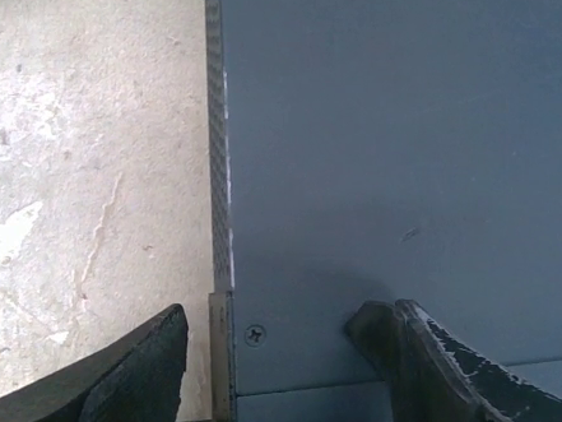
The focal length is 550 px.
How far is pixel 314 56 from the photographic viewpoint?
0.515ft

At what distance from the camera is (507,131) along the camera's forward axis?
168mm

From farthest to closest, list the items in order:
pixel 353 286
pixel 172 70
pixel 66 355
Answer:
pixel 172 70 > pixel 66 355 > pixel 353 286

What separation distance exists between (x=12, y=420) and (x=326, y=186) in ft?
0.32

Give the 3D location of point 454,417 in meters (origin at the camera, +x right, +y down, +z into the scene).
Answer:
(0.025, 0.030, 0.077)

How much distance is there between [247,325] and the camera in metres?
0.14

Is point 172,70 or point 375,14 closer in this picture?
point 375,14

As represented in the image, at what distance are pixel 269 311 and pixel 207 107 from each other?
3.26 inches

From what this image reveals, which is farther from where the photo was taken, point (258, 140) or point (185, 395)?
point (185, 395)

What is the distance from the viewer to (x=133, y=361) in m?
0.10

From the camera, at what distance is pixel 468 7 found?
0.565 ft

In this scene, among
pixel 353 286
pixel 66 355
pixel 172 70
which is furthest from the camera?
pixel 172 70

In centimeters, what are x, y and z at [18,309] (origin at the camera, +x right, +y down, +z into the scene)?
(-7.8, 2.9, 16.9)

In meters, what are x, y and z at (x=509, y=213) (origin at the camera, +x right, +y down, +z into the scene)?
(0.070, 0.001, 0.163)

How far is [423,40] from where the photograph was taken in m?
0.17

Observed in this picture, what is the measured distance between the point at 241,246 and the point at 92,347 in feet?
0.21

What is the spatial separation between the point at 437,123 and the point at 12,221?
13.3 centimetres

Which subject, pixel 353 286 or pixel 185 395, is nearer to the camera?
pixel 353 286

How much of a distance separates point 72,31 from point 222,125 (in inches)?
2.90

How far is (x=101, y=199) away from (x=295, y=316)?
7.8 cm

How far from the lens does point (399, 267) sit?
15.2cm

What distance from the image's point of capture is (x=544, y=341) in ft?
0.52

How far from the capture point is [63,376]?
94 mm
